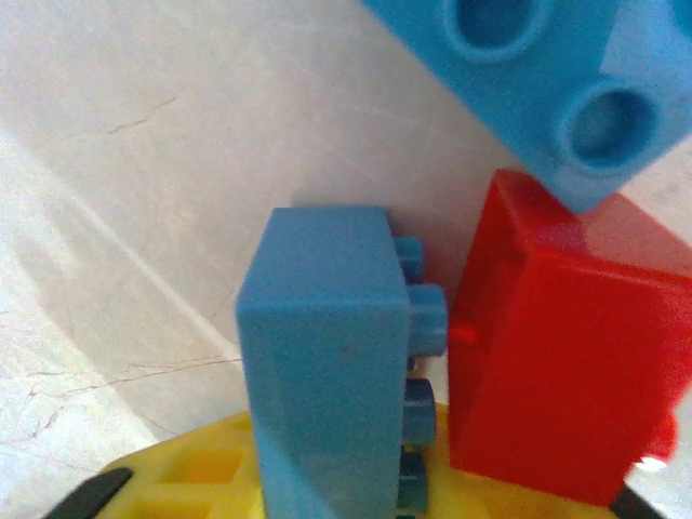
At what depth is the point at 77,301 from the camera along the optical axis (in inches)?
3.88

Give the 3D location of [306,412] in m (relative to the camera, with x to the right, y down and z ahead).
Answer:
(-0.004, 0.018, 0.051)

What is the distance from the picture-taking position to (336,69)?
0.065 m

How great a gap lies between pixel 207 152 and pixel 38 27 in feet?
0.114

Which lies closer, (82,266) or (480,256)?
(480,256)

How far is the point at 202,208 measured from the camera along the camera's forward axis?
0.081 metres

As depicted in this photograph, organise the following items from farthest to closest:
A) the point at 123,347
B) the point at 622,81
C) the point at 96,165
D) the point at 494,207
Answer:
1. the point at 123,347
2. the point at 96,165
3. the point at 494,207
4. the point at 622,81

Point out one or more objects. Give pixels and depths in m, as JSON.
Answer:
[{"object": "upright blue brick", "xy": [323, 358], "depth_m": 0.048}, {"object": "lone red brick", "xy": [569, 369], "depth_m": 0.045}]

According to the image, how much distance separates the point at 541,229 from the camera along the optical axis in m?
0.046

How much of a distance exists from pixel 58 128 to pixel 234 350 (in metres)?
0.056

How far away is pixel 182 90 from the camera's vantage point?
72 mm

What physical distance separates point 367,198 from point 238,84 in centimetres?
2.8

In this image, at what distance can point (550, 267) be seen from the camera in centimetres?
4.1

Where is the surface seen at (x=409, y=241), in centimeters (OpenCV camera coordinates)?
(1.1, -0.3, 6.9)

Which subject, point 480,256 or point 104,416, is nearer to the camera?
point 480,256

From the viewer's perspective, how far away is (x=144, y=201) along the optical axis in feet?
0.272

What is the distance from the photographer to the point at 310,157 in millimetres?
72
